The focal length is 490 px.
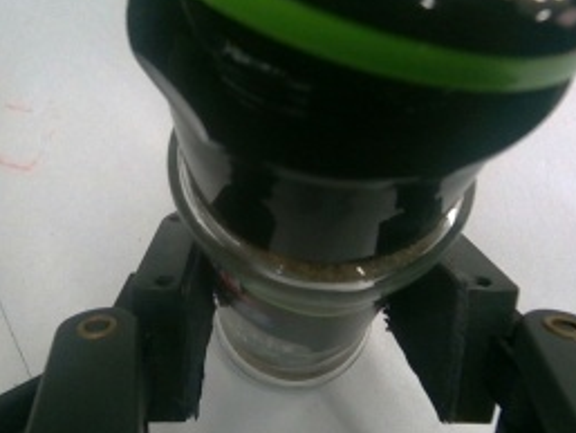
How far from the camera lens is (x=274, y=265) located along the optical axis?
6.4 cm

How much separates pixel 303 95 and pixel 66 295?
11.7 centimetres

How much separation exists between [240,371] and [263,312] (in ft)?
0.194

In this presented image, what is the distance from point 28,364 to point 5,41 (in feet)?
0.419

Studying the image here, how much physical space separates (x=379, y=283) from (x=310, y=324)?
0.59 inches

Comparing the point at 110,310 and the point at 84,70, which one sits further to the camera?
the point at 84,70

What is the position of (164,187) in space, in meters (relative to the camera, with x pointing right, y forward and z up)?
(-0.040, 0.154, 0.009)

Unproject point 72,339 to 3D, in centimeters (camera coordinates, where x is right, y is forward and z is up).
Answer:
(-2.8, 6.3, -1.6)

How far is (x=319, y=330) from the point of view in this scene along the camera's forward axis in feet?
0.259

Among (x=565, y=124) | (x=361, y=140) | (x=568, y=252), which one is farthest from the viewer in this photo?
(x=565, y=124)

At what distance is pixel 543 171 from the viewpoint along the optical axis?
0.536ft

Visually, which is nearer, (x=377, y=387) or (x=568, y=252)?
(x=377, y=387)

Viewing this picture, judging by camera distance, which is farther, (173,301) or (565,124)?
(565,124)

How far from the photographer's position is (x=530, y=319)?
0.234 feet

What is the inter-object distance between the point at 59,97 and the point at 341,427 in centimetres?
14.3

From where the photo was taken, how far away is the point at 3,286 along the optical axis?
0.446 feet

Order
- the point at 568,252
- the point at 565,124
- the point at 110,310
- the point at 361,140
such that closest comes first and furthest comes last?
the point at 361,140 < the point at 110,310 < the point at 568,252 < the point at 565,124

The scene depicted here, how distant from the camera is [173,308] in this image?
0.071m

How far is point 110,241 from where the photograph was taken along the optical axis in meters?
0.144

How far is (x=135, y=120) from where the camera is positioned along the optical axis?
16.6 cm

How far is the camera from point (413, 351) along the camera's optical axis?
9.2cm

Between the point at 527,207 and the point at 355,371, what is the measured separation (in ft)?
0.251

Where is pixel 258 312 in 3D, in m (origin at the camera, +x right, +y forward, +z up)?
(-0.005, 0.077, -0.015)
